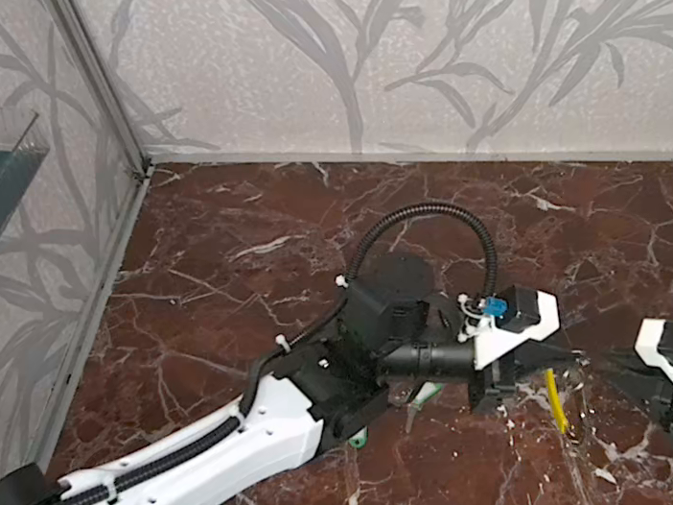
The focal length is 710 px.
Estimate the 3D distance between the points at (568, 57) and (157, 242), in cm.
71.9
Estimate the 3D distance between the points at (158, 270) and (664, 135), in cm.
88.2
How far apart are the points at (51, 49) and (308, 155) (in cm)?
42.8
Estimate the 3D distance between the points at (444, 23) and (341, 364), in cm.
64.7
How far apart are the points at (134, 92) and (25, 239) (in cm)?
31.4
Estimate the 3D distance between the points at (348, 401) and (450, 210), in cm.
17.8
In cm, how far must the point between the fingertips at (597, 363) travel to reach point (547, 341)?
12.8
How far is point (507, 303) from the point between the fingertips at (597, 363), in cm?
17.3
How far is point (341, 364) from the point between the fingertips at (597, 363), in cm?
25.9
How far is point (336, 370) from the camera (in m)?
0.591
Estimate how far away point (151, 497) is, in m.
0.456
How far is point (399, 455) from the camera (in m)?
0.902
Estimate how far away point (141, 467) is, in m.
0.465
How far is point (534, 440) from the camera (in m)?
0.917
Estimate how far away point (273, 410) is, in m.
0.540
